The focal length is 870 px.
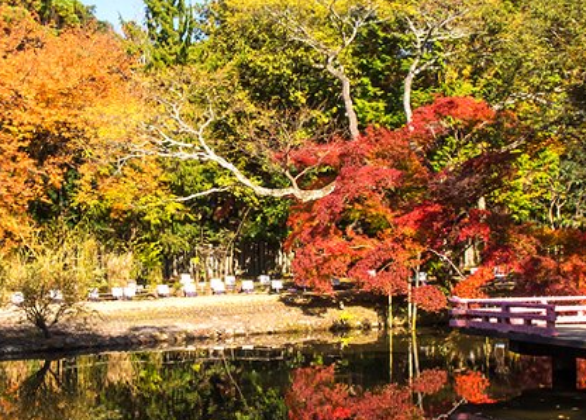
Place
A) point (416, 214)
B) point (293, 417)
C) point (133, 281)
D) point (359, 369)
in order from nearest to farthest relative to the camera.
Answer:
point (293, 417) < point (359, 369) < point (416, 214) < point (133, 281)

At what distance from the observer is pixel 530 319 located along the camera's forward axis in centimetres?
1536

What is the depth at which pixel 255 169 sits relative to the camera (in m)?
28.0

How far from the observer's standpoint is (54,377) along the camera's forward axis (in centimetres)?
1594

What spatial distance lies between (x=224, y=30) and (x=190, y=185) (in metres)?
5.73

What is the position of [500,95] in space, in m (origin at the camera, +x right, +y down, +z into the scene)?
(5.70, -3.15, 24.41)

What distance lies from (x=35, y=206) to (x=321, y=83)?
33.5 ft

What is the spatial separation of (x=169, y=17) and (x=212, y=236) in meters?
7.45

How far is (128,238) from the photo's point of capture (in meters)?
28.6

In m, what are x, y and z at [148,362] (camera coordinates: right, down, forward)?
(-2.95, 3.12, 17.52)

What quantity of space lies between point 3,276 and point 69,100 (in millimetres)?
9105

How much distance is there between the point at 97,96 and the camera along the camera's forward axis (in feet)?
89.8

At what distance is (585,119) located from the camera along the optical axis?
21.0 metres

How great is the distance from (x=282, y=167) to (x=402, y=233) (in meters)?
5.50

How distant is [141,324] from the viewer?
2158 centimetres

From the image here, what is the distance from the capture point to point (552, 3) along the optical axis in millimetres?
22628

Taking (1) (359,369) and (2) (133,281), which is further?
(2) (133,281)

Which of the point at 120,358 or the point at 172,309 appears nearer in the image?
the point at 120,358

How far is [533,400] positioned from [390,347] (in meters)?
5.59

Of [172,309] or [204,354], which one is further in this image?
[172,309]

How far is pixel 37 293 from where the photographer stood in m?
18.7

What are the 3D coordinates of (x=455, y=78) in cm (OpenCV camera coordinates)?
(504, -409, 2750)

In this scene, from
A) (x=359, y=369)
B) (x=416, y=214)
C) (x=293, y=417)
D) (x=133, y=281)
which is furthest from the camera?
(x=133, y=281)
